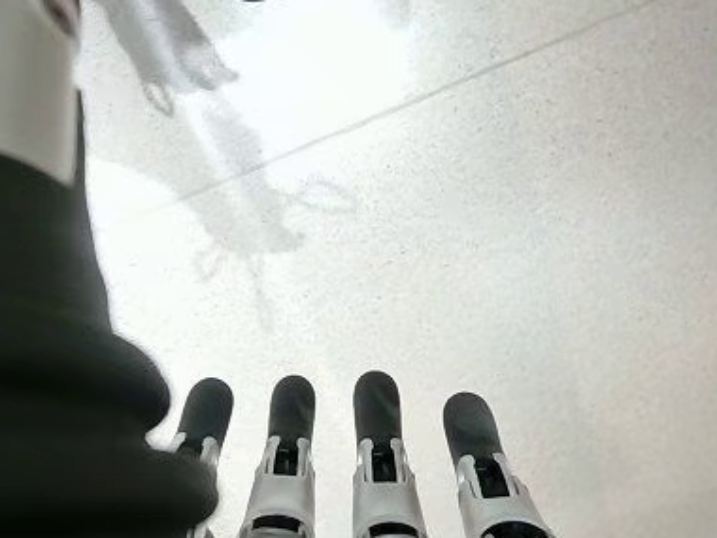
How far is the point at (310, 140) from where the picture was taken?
Estimated at 0.591 meters.

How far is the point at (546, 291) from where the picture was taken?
Estimated at 0.709 meters.

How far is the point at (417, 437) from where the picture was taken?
Estimated at 0.770 meters.

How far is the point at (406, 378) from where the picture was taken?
Estimated at 0.728 meters.

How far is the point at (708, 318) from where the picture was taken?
Estimated at 0.761 meters.

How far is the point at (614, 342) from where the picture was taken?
Estimated at 0.754 meters.

